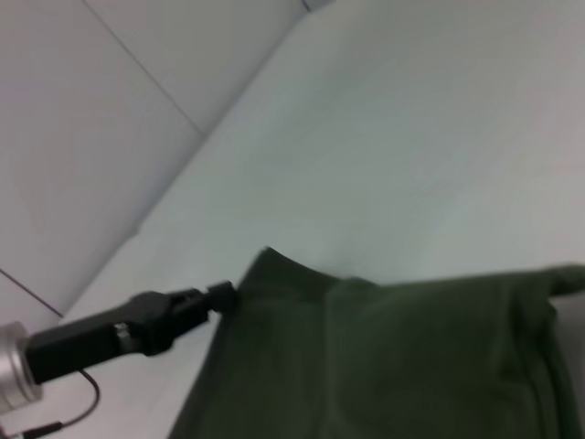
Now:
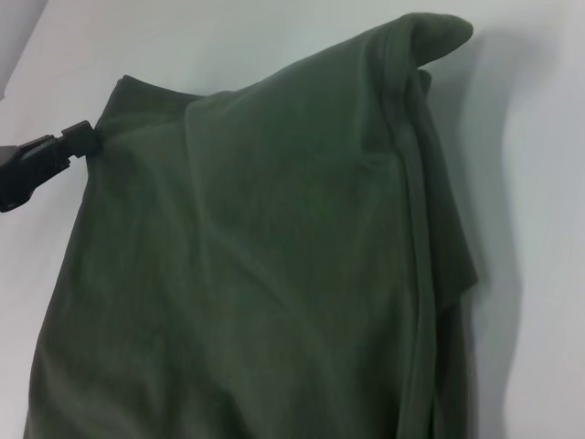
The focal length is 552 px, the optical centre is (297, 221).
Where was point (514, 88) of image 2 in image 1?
out of view
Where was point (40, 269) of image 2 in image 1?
[153, 404]
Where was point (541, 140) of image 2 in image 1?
out of view
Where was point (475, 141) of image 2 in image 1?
out of view
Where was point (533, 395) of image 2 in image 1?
out of view
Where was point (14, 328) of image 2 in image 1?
out of view
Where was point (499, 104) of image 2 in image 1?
out of view
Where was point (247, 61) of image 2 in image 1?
[378, 249]
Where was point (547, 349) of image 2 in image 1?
out of view
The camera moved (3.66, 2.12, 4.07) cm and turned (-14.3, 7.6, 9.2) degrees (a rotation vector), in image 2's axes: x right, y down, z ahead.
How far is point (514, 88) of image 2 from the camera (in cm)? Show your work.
Match in image 1: out of view, so can't triangulate
Depth ≈ 25.0 cm
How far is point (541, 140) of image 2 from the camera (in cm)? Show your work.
Match in image 1: out of view, so can't triangulate
Depth ≈ 23.0 cm
